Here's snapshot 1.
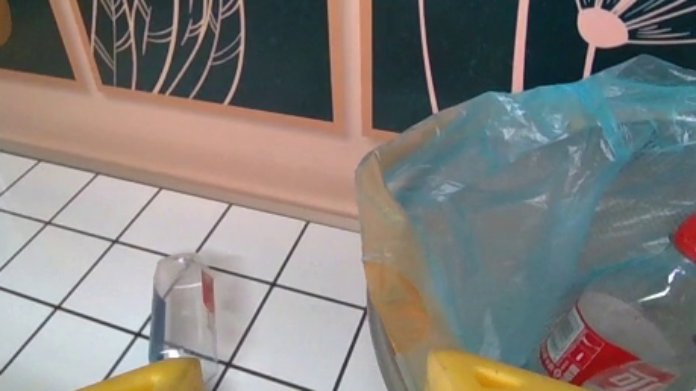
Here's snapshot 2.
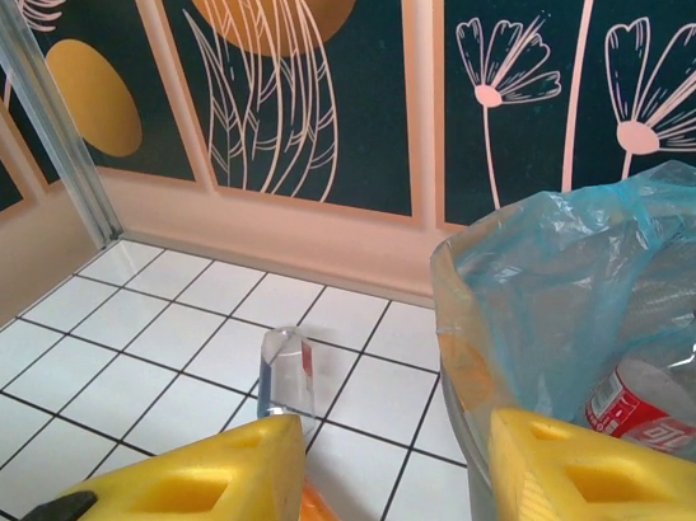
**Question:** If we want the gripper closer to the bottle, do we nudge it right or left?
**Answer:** right

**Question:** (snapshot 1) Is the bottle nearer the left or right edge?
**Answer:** right

